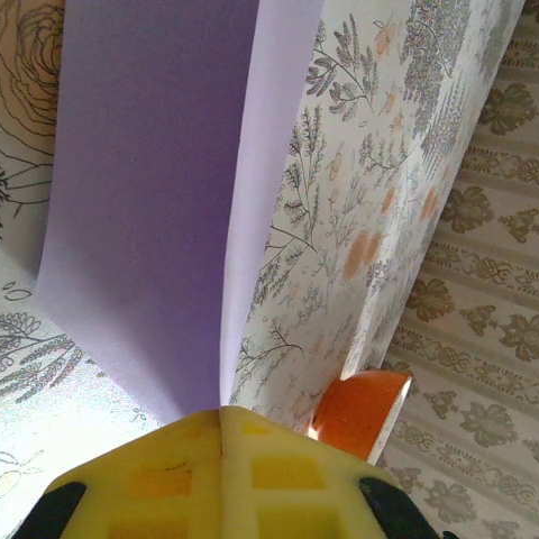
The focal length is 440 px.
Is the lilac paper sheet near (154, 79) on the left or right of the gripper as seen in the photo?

Left.

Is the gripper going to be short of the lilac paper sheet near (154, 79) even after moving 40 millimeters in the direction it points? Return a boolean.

False

